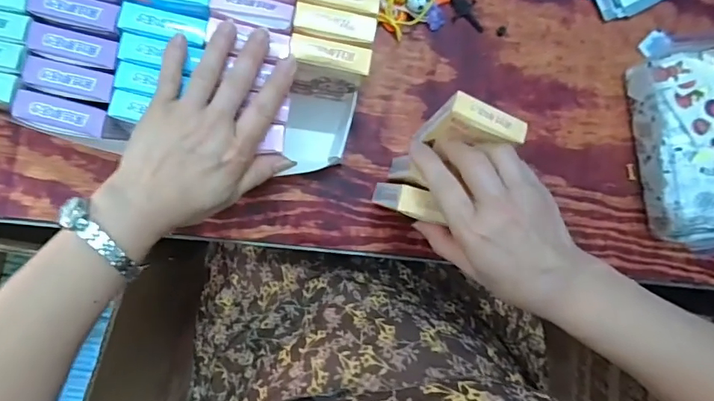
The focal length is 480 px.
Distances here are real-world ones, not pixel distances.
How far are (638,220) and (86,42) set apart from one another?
555 mm

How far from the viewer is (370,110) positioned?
47.8 centimetres

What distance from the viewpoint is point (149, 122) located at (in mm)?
328

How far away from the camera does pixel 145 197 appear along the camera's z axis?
12.38 inches

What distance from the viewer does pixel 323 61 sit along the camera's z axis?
374mm

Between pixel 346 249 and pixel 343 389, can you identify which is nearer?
pixel 343 389

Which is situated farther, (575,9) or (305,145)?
(575,9)

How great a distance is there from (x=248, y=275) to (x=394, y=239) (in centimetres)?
15.7

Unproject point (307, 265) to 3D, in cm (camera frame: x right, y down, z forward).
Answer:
(-5.6, 7.0, 51.8)

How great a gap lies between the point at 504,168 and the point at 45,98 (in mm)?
341

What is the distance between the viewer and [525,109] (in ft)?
1.68

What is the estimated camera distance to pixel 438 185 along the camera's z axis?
356 millimetres

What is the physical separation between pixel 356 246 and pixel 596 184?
267 mm

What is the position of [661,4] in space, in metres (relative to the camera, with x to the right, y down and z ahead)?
(0.331, -0.216, 0.547)

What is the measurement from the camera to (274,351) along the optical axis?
441 millimetres

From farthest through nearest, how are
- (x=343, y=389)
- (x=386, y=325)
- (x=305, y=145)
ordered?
(x=305, y=145) > (x=386, y=325) > (x=343, y=389)

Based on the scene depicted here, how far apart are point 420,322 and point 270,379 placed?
13.8 centimetres

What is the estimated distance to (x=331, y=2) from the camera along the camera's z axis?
0.38 metres

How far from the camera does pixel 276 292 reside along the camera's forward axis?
1.590 feet

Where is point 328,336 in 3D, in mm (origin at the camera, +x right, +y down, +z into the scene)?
(-26, 117, 416)

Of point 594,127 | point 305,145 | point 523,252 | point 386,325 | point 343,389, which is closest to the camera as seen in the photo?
point 523,252

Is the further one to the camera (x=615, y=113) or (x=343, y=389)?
(x=615, y=113)

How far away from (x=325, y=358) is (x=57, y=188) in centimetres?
29.2
